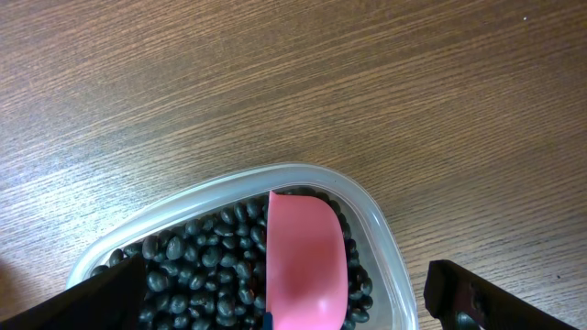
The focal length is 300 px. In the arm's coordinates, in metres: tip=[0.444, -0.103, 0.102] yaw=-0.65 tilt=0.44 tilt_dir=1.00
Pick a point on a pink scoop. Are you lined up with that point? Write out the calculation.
Pink scoop: pixel (306, 257)
Going straight down, the gripper lands at: (293, 244)
Gap right in the picture ≈ 0.006 m
Gap up in the picture ≈ -0.006 m
Picture right, in the arm's axes = (cos(yaw), sin(yaw)) = (cos(-0.65), sin(-0.65)) = (0.796, -0.605)
Picture up, in the arm's axes = (-sin(yaw), cos(yaw)) = (0.605, 0.796)
Move = gap right × picture right + gap up × picture up = 0.006 × (0.796, -0.605) + (-0.006) × (0.605, 0.796) = (0.001, -0.008) m
Target = tip + move = (0.444, -0.103) + (0.001, -0.008) = (0.445, -0.111) m
Distance to move = √(0.001² + (-0.008)²) = 0.008 m
Lined up (within 0.02 m)? 0.008 < 0.02, so yes
